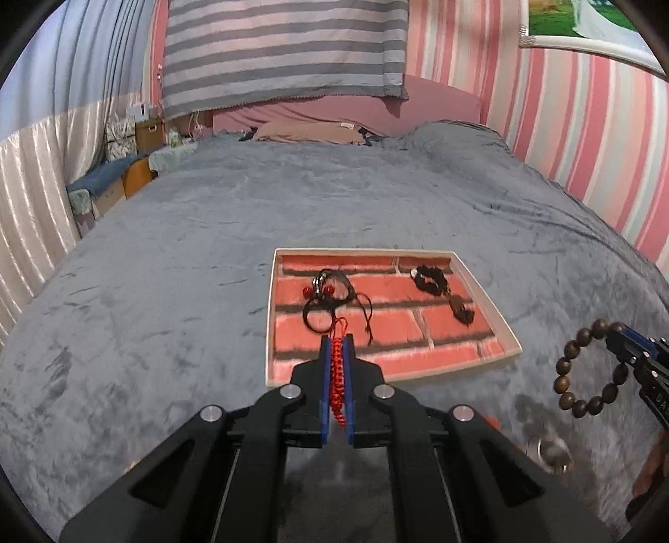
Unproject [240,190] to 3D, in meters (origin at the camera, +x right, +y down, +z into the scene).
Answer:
(-0.276, -0.244, 0.690)

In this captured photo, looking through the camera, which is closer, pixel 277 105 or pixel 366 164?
pixel 366 164

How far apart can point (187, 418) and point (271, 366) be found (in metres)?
0.115

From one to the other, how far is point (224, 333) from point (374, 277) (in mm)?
254

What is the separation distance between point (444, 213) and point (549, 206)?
1.230ft

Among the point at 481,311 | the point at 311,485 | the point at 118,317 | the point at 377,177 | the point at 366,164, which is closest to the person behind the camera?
the point at 311,485

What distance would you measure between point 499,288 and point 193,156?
1306 millimetres

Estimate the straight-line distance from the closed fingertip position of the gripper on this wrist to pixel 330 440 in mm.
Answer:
155

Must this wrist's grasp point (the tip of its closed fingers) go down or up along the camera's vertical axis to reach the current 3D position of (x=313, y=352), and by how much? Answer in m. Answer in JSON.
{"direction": "down", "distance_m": 0.060}

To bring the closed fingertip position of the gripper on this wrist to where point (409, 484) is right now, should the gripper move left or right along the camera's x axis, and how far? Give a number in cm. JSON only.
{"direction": "right", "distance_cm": 1.6}

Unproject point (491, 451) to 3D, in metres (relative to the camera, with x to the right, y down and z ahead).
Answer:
(0.041, 0.047, 0.046)

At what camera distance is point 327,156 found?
3.496 feet

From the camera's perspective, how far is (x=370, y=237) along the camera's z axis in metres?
0.532

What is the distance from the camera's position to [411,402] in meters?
0.069

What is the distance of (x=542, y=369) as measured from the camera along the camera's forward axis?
0.927 ft

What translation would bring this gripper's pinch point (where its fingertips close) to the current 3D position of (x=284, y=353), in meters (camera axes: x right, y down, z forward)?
(-0.060, 0.060, 0.166)

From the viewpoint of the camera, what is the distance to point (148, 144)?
142.6 cm

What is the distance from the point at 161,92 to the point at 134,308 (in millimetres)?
1994

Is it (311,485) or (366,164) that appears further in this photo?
(366,164)

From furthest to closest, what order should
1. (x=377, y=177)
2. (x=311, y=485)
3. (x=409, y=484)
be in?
(x=377, y=177)
(x=311, y=485)
(x=409, y=484)

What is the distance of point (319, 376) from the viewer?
0.283 feet

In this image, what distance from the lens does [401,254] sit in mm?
453

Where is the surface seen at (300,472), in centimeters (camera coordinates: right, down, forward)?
(-3.3, 18.6, 18.7)

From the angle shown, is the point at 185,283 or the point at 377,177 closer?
the point at 185,283

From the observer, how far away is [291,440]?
6.1 cm

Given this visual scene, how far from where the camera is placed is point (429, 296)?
0.405m

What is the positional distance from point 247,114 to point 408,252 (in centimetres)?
164.6
